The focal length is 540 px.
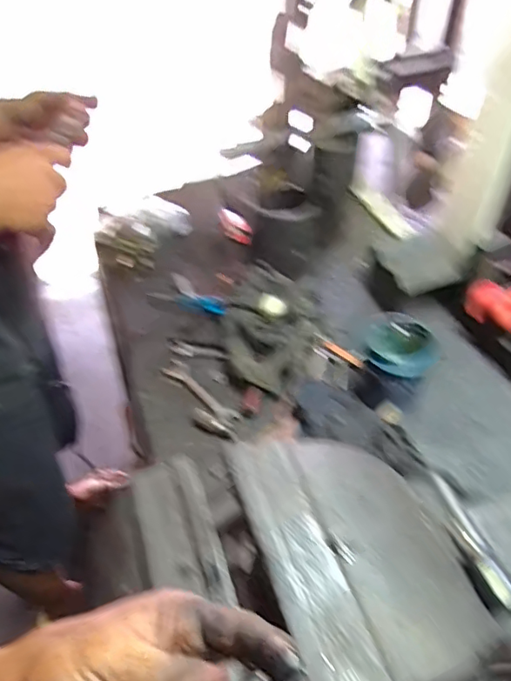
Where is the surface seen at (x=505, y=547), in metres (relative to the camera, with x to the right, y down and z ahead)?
(0.214, 0.179, 0.457)

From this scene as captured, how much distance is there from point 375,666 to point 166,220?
936mm

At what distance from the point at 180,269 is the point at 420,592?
0.861 meters

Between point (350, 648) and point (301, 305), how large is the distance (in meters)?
0.655

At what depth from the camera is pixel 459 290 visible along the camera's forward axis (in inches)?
33.72

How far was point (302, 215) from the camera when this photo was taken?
0.917 meters

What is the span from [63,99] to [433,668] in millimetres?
754

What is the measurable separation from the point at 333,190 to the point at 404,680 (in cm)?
77.9

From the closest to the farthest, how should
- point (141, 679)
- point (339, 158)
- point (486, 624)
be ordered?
point (141, 679), point (486, 624), point (339, 158)

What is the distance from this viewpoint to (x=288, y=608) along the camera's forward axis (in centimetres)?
30.2

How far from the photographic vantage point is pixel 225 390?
81.1 cm

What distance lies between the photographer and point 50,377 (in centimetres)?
91.3

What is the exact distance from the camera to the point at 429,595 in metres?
0.335

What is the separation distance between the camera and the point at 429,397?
0.804 metres

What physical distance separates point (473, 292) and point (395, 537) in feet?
1.720

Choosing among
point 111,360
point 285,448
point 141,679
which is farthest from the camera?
point 111,360

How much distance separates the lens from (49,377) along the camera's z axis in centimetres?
91.3

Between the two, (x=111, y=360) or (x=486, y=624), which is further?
(x=111, y=360)

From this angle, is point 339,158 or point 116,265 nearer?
point 339,158

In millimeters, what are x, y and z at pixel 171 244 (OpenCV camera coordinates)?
(-166, -180, 1104)

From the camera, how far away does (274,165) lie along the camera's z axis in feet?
3.433

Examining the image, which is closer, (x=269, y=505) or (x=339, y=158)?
(x=269, y=505)

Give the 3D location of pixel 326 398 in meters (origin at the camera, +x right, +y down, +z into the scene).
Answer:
(0.088, 0.077, 0.690)
